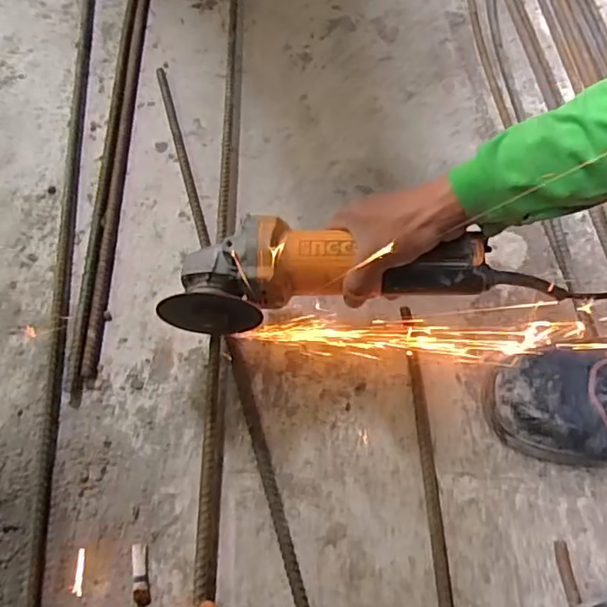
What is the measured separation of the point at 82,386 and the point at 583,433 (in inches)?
16.97

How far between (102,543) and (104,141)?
0.428 meters

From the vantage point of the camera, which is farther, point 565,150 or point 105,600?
point 105,600

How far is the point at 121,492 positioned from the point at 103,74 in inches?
19.97

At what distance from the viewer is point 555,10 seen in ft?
2.701

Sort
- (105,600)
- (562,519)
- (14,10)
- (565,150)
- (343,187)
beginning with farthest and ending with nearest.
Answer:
(14,10), (343,187), (562,519), (105,600), (565,150)

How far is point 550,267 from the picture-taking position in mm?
608

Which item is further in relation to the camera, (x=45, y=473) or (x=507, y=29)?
(x=507, y=29)

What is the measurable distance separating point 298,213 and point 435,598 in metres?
0.389

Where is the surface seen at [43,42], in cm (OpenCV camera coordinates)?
(-33.3, -33.4, 72.5)

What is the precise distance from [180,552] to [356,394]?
0.198 m

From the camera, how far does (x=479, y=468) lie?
506 millimetres

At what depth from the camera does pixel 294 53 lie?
746 mm

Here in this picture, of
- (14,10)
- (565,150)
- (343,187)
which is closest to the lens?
(565,150)

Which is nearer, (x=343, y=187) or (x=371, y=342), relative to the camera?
(x=371, y=342)

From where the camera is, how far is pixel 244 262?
1.536ft

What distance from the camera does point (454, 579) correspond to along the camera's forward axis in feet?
1.504

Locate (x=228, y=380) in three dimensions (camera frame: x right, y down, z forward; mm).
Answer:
(-69, 70, 529)

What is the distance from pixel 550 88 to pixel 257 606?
27.23 inches

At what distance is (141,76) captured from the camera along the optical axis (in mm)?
715

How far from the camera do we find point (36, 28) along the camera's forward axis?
736 millimetres

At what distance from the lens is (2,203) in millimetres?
607

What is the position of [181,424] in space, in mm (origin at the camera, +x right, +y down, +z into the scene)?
(-107, 106, 510)
